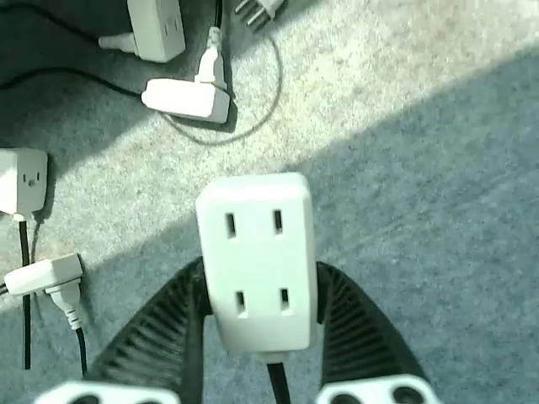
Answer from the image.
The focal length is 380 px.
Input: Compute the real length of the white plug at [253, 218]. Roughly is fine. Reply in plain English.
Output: Best guess, 0.06 m.
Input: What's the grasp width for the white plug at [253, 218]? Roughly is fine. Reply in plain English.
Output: Best guess: 0.03 m.
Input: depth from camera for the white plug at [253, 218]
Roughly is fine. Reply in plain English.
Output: Roughly 0.10 m.
